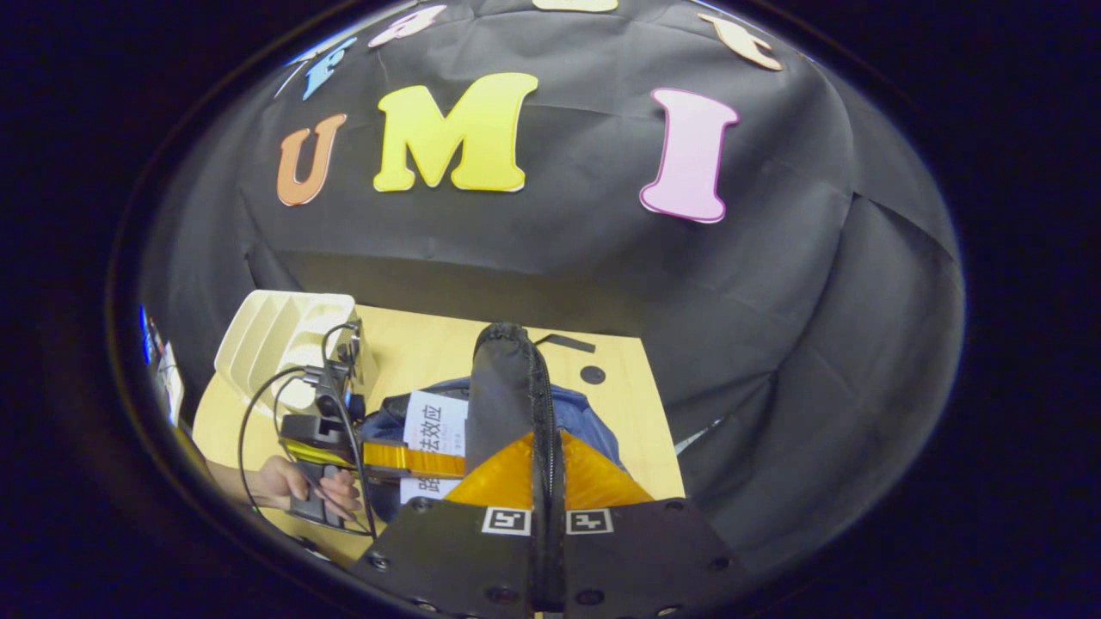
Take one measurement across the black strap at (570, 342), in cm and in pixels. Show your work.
Real size ≈ 13.5 cm
Edge pixels: (540, 338), (595, 346)
Size in the image = √((595 − 540)² + (346 − 338)²) = 56 px
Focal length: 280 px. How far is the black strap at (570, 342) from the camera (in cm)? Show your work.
Depth = focal length × real size ÷ size in the image = 280 × 13.5 ÷ 56 = 67.5 cm
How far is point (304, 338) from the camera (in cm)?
36.1
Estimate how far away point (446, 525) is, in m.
0.06
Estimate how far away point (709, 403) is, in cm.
77.7
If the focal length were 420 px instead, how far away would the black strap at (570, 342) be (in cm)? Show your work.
Depth = focal length × real size ÷ size in the image = 420 × 13.5 ÷ 56 = 101.2 cm
